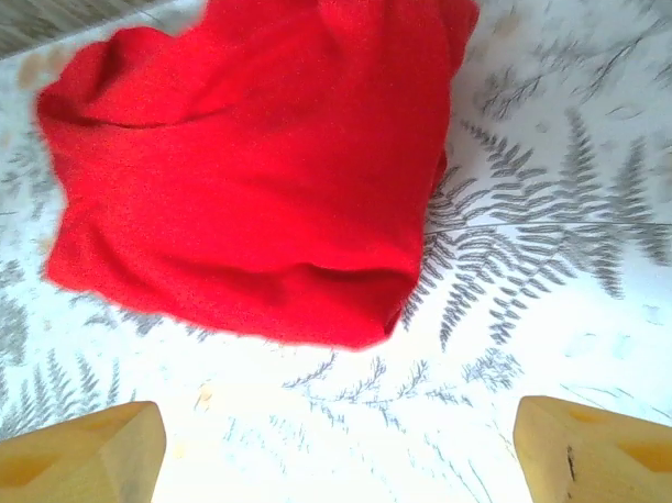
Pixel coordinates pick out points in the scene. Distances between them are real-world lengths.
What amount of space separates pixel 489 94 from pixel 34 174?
36.8 cm

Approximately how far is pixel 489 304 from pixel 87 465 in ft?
0.49

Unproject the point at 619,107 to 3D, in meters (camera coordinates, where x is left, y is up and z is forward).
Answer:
(-0.111, 0.057, 0.167)

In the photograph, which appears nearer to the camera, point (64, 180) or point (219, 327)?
point (219, 327)

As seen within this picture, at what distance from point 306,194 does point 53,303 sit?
25.7cm

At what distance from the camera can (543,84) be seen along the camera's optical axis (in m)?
0.18

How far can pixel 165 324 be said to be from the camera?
0.852 ft

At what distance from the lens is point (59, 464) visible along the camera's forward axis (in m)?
0.07

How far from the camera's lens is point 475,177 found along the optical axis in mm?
188

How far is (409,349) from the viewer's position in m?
0.19

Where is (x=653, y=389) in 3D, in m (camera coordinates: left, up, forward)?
(-0.110, -0.048, 0.147)

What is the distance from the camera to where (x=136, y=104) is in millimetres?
211

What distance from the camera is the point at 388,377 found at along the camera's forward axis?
7.50 inches

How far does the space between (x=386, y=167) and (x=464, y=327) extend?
0.245 ft

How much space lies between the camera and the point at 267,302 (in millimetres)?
185

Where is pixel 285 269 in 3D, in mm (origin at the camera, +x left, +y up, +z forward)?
(22, -8, 184)

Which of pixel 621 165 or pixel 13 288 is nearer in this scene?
pixel 621 165

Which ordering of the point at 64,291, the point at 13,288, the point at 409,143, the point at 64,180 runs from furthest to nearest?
the point at 13,288
the point at 64,291
the point at 64,180
the point at 409,143

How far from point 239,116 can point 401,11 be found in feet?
0.25

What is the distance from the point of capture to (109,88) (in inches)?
8.78

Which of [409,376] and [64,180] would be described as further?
[64,180]

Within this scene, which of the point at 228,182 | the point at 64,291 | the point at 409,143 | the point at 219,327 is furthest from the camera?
the point at 64,291

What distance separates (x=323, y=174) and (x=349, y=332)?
0.06 meters
